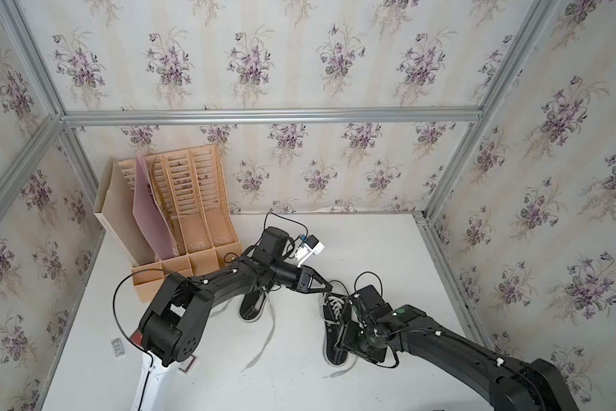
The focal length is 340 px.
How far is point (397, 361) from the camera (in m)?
0.688
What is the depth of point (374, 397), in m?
0.833
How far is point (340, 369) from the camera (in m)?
0.872
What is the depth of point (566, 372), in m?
0.748
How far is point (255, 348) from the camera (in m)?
0.924
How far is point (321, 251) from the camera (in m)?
0.856
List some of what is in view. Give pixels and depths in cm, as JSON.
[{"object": "pink folder", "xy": [152, 221], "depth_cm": 96.2}]
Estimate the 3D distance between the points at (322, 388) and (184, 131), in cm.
82.7
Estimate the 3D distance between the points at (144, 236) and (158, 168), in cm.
25.2
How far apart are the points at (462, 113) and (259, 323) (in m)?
0.826
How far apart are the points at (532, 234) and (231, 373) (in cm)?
83.4
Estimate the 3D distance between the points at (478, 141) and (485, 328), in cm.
55.8
